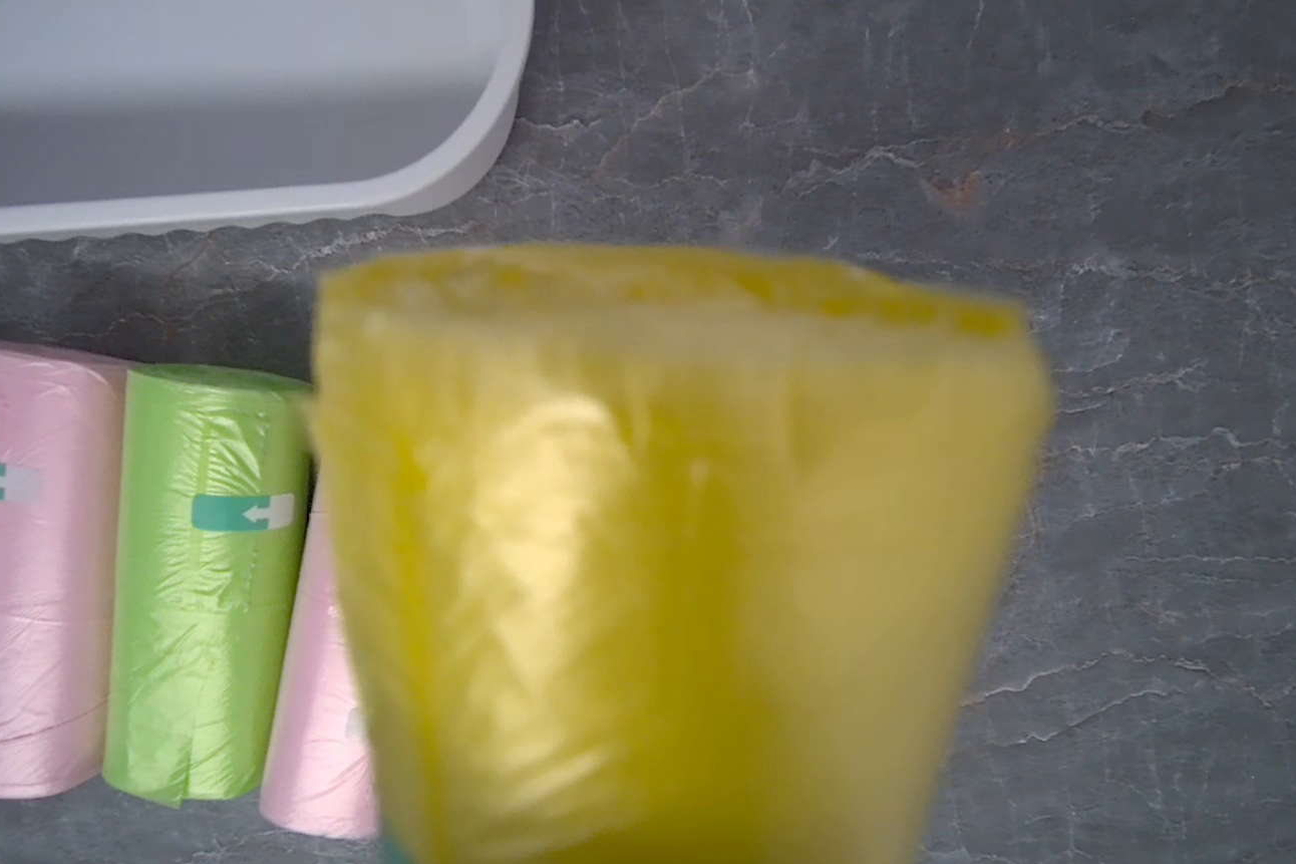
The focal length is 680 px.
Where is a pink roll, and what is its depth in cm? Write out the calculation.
Location: (25, 579)
Endpoints: (9, 797), (40, 348)
Size in pixels = √((40 - 9)² + (797 - 348)²) = 450 px
Actual size ≈ 12.8 cm
Distance = focal length × actual size / size in pixels = 680 × 12.8 / 450 = 19.3 cm
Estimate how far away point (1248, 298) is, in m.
0.25
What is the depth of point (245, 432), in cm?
19.9
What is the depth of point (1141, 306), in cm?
24.5
